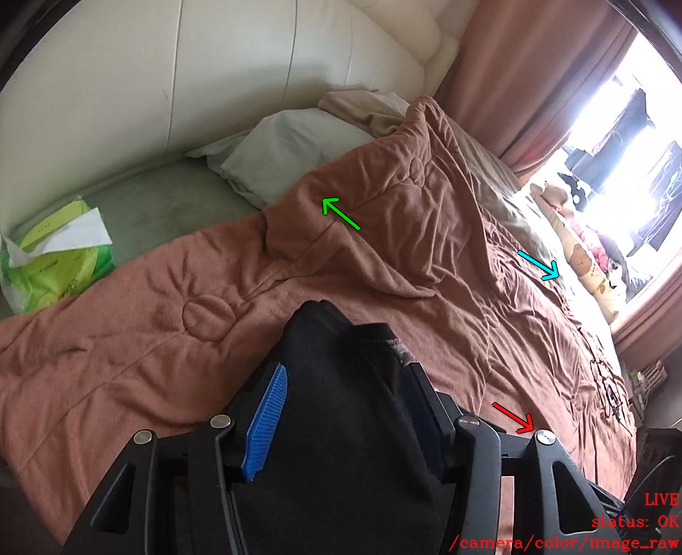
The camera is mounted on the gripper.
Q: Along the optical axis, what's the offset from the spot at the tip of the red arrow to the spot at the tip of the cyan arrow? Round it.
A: approx. 46cm
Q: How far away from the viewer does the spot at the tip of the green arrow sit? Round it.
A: approx. 33cm
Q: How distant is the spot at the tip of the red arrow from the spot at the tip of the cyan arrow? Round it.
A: approx. 71cm
